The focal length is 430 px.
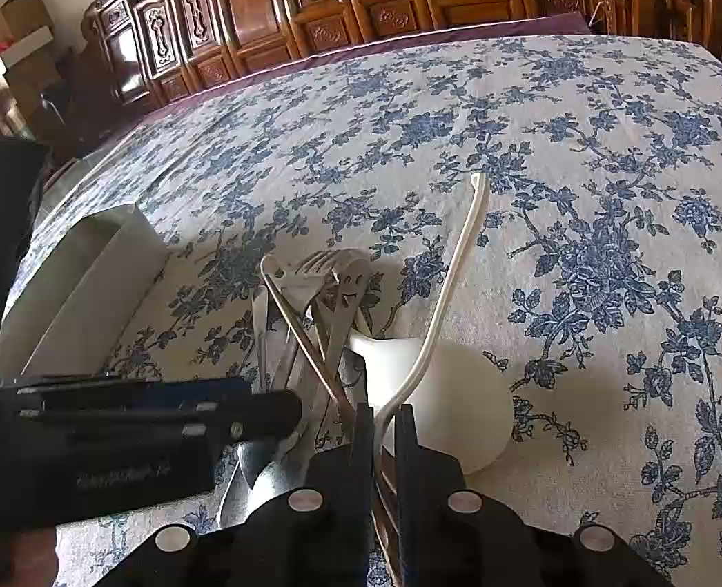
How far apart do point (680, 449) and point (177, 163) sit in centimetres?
57.6

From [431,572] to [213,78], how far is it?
1650 mm

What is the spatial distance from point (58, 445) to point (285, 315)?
14.7 centimetres

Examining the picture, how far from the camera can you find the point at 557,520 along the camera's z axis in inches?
4.86

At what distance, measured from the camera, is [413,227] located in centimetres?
25.7

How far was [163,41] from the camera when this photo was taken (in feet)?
4.386

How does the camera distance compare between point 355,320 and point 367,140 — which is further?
point 367,140

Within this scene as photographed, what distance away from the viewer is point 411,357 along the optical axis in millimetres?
164

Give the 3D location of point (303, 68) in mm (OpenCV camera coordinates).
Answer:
(-168, -635, 1072)

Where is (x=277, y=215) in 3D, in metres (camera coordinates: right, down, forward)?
(-0.064, -0.059, 0.316)

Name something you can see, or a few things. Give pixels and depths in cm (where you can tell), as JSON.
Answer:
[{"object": "white plastic fork", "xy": [449, 291]}, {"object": "blue-flowered tablecloth", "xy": [627, 205], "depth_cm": 21.3}]

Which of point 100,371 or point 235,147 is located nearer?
point 100,371

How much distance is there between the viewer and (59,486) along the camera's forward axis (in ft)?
0.232

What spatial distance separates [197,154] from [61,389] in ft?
1.416

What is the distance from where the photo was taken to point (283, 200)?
0.331m

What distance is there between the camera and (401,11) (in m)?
1.027

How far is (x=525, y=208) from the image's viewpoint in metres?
0.238
